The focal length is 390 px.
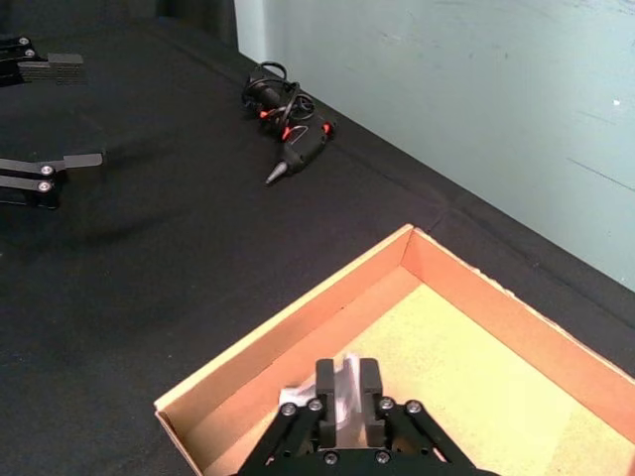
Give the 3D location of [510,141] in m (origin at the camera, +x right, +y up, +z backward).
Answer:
(0.301, 0.152, -0.603)

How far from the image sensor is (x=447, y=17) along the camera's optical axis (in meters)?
0.592

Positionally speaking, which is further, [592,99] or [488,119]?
[488,119]

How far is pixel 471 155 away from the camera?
2.175ft

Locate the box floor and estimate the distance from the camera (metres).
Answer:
(467, 367), 0.253 metres

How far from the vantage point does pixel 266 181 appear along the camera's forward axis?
1.154 ft

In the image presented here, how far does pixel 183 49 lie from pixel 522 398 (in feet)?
1.887

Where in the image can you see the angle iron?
[345, 391]

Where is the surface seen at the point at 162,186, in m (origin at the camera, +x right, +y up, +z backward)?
(-0.136, 0.046, -0.342)

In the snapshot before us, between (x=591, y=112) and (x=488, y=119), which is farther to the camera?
(x=488, y=119)

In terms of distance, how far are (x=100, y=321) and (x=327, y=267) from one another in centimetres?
15.9

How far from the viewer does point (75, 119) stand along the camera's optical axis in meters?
0.398

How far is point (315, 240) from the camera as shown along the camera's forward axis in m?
0.319

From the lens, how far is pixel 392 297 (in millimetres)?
284

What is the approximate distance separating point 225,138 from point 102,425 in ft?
0.938

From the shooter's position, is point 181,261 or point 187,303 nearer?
point 187,303

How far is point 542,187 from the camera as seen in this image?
599 mm

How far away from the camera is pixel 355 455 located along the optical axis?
3.90 inches

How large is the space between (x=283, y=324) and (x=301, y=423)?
0.320 feet
